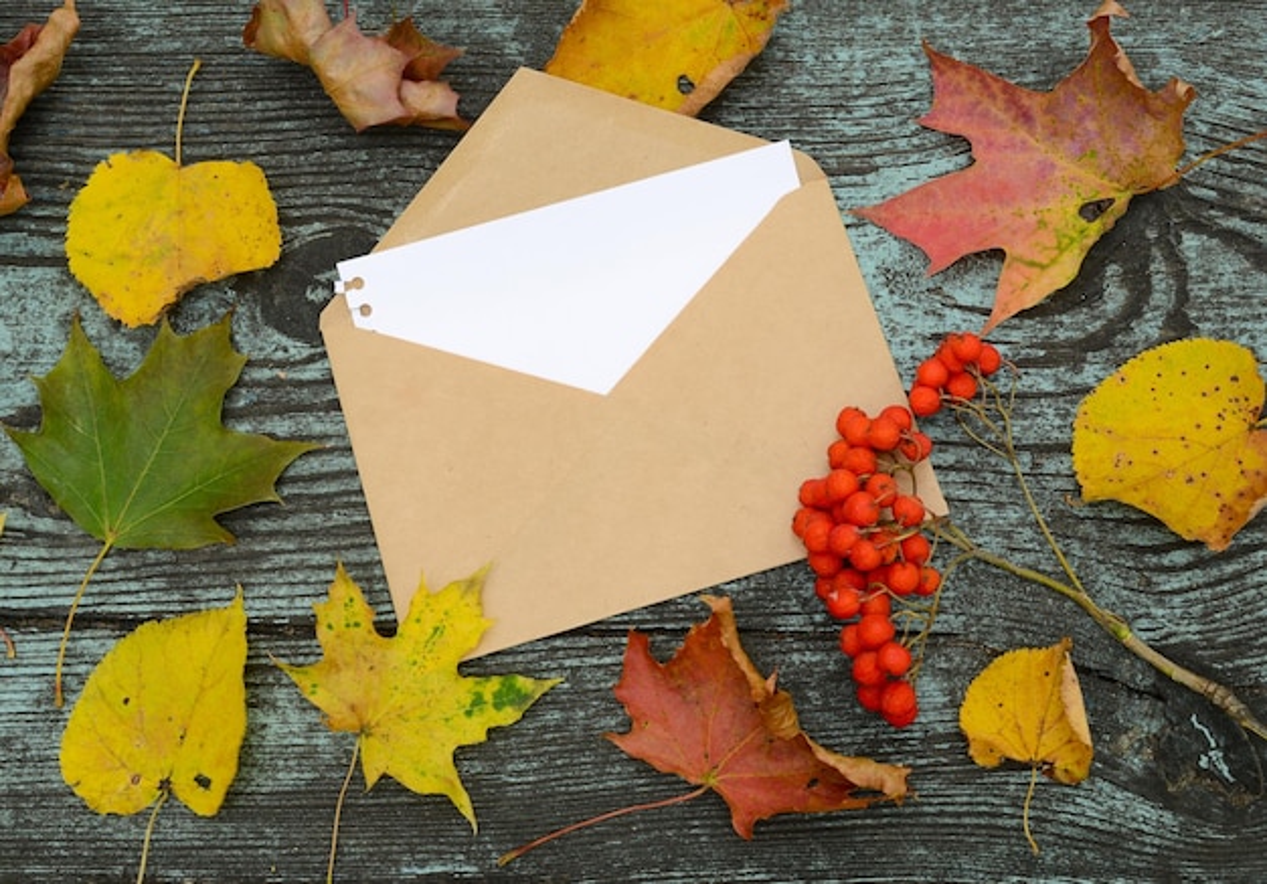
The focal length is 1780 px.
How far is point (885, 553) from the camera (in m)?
0.54
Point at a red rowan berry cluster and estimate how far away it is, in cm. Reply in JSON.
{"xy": [869, 551], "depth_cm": 52.9}
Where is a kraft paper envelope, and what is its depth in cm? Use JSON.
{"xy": [583, 411], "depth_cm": 57.1}
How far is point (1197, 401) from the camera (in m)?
0.55
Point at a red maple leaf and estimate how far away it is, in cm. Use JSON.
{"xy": [729, 735], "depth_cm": 54.3}
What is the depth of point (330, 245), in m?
0.58
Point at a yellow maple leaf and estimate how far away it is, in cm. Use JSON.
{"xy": [411, 684], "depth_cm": 54.8}
